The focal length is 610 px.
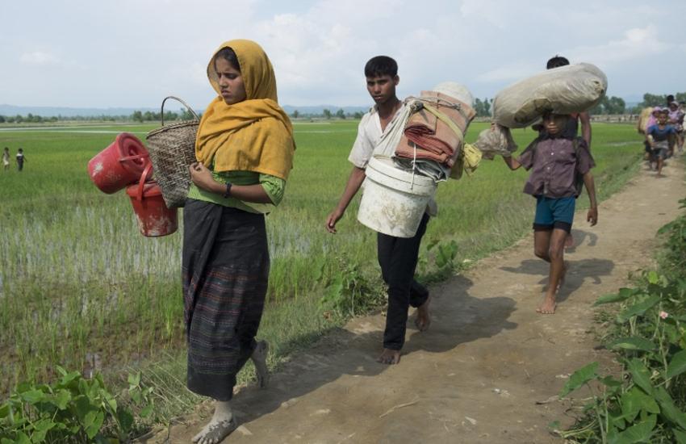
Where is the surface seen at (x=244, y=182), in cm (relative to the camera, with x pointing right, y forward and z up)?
(-39, 243, 15)

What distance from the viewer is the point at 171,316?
4633mm

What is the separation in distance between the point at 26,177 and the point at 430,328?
10.8 metres

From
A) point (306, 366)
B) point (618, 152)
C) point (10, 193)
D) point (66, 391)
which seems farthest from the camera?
point (618, 152)

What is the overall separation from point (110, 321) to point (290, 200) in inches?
217

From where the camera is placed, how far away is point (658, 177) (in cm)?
1100

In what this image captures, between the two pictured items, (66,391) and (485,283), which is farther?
(485,283)

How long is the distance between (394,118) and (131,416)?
1784 mm

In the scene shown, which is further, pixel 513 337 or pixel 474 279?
pixel 474 279

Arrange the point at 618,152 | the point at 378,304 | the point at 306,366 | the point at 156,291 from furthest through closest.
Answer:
1. the point at 618,152
2. the point at 156,291
3. the point at 378,304
4. the point at 306,366

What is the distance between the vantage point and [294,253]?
6336 mm

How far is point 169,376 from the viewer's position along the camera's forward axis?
336cm

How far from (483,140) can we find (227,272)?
2.36 metres

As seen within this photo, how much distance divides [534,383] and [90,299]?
3.60 metres

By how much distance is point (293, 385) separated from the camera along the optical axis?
2.99 meters

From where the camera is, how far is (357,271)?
4.12 meters

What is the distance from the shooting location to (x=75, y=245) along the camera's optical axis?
21.8 ft

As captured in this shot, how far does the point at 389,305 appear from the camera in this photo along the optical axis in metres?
3.21

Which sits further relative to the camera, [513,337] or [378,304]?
[378,304]

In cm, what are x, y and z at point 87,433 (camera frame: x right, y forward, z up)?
(-93, 222, -77)

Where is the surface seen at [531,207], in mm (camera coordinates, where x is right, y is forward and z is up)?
(2768, 9008, 207)

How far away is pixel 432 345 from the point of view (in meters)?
3.57

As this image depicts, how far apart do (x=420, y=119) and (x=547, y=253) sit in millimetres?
1816
